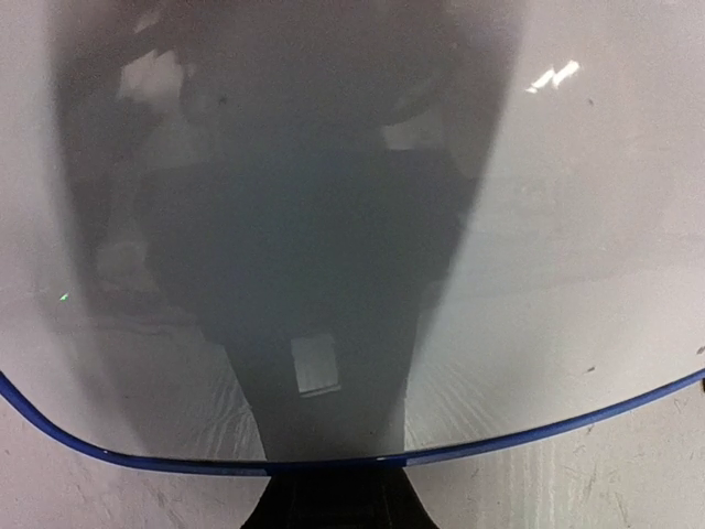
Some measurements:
Let me know the depth of the surface at (418, 249). Round it.

10cm

How far is the surface at (408, 272) from where the picture was taken? Round it.

10cm

Estimate how far the surface at (408, 272) lies from the surface at (193, 513) in the physical scene. Round it.

10cm

How far back from the lens is the surface at (539, 364)? Round it.

10cm

Can you tell how far the surface at (167, 294) is from the camera? Round it.

10cm

